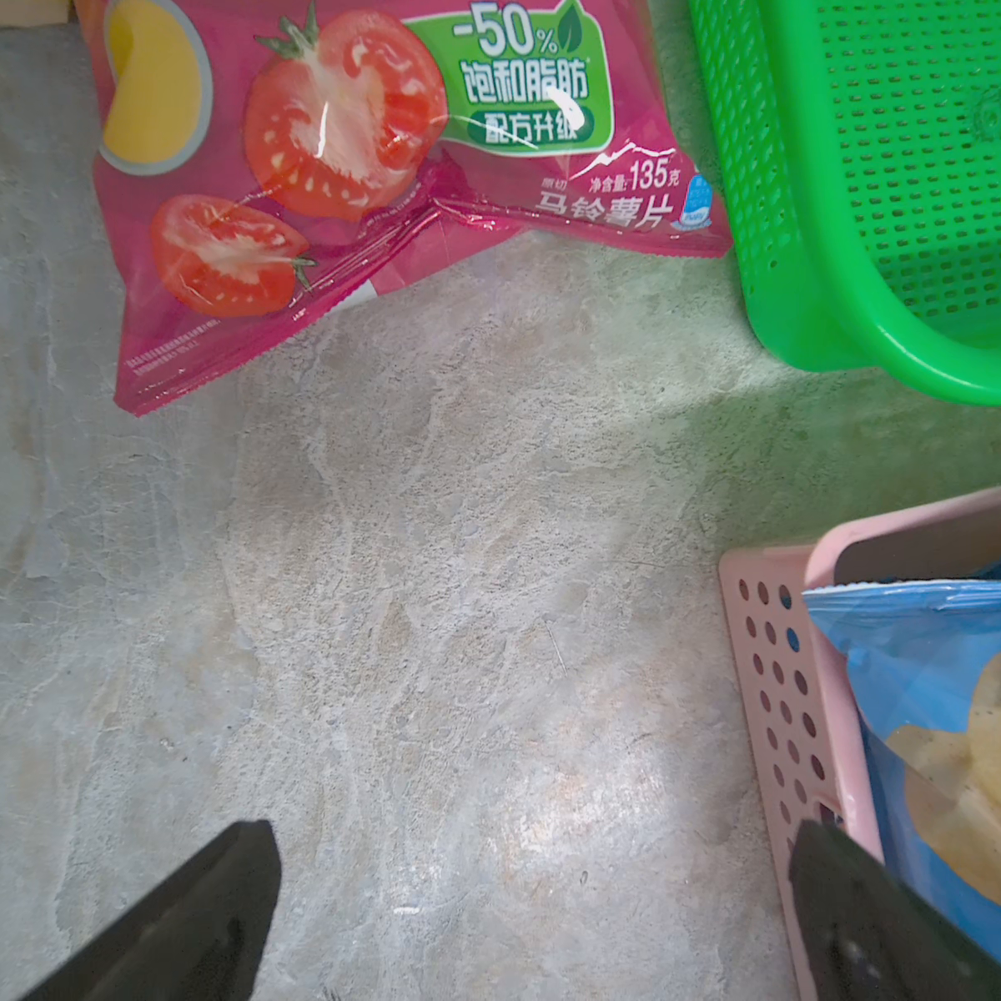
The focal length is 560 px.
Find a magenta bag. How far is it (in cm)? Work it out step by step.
Position in the image: (364, 156)
Edge pixels: (102, 207), (681, 150)
Size in the image = √((681 - 102)² + (207 - 150)²) = 582 px
True size ≈ 16.5 cm
Depth = focal length × true size / size in the image = 560 × 16.5 / 582 = 15.9 cm
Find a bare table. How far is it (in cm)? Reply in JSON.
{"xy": [364, 607], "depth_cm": 22.6}
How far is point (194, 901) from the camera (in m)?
0.073
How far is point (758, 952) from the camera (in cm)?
25.2
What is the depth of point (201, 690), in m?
0.215
